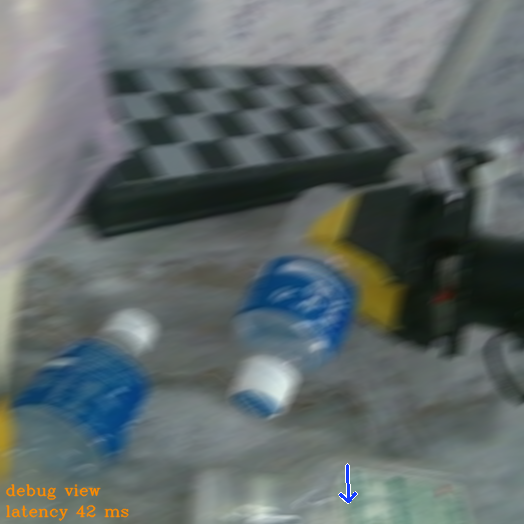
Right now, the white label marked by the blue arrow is 9.7 in from the gripper tips.
